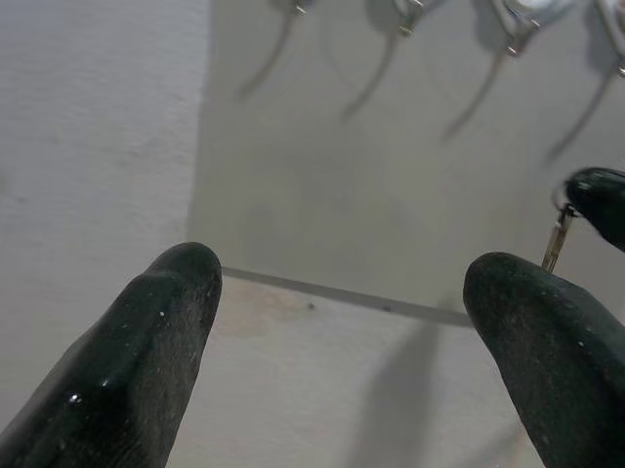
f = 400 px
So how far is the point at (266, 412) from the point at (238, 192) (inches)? 6.8 in
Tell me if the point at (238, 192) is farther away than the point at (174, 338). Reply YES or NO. YES
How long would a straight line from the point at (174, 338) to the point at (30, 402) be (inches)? 0.8 in
